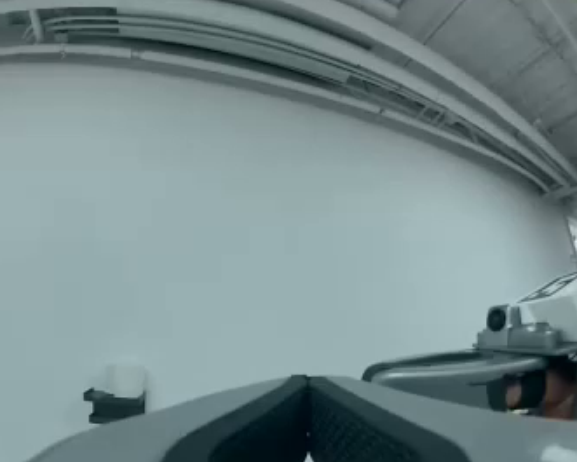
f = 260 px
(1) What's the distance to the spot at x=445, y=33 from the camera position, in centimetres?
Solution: 130.2
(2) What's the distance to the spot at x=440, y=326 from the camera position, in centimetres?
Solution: 121.1
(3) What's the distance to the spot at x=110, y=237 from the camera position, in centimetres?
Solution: 88.5
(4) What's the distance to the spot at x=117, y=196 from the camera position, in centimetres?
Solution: 94.7
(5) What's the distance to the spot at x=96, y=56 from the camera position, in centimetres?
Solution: 113.9
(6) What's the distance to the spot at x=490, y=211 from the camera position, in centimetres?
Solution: 176.5
